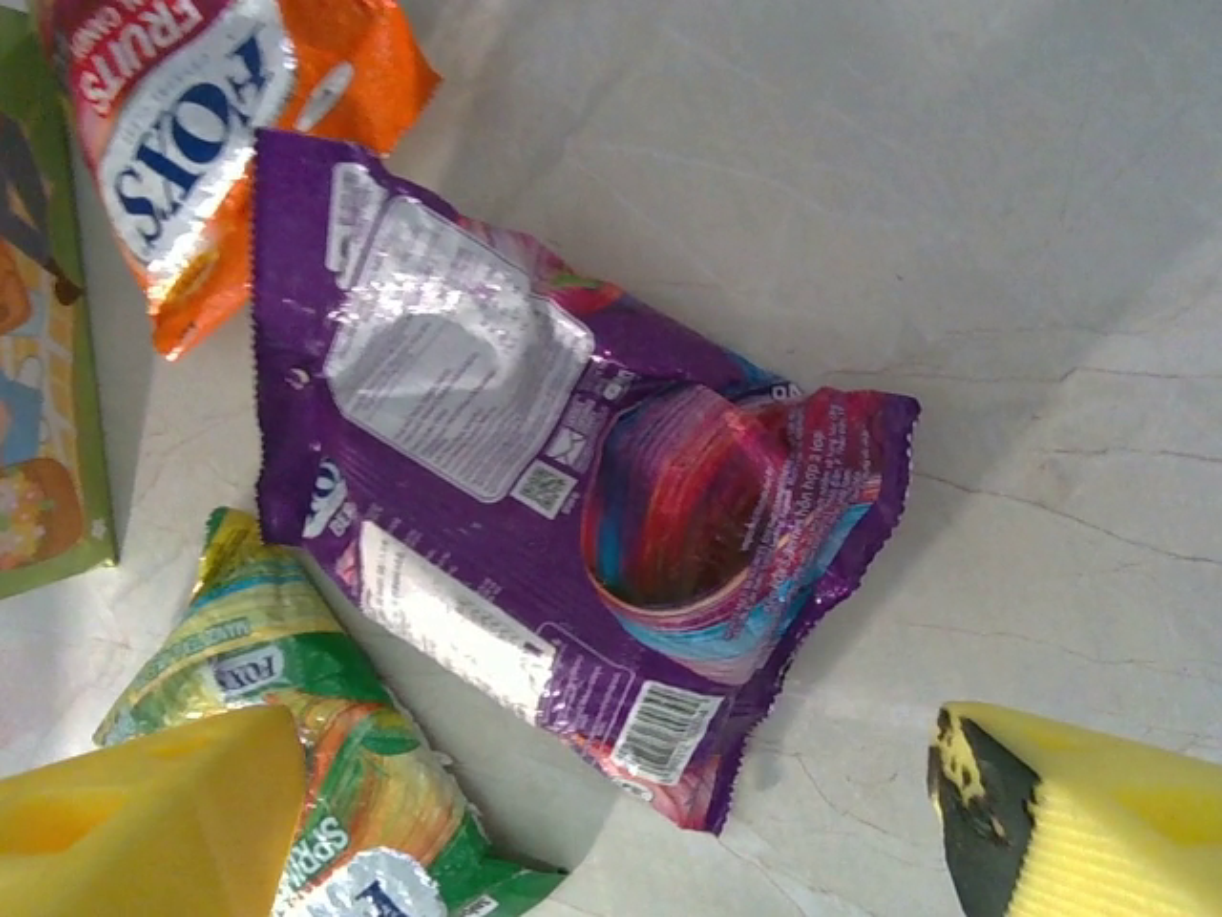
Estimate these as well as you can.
### If a cover slid in from the right edge of the image, would the purple foil packet at [608, 516] be hidden before or after the orange packet at [172, 85]?
before

### Once the picture is given a quarter turn to the right, is the orange packet at [172, 85] positioned higher or lower than the purple foil packet at [608, 516]?
higher

